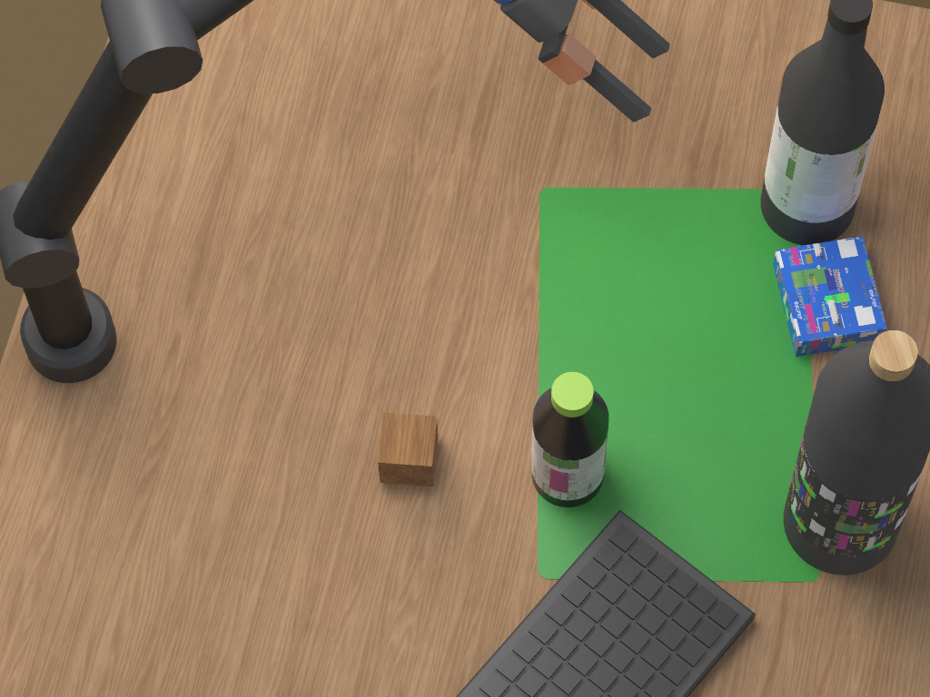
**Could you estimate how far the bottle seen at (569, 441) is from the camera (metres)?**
1.95 m

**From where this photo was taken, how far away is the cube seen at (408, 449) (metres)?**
2.04 m

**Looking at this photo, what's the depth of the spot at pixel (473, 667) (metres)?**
2.01 m

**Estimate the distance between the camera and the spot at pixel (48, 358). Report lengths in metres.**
2.08 m

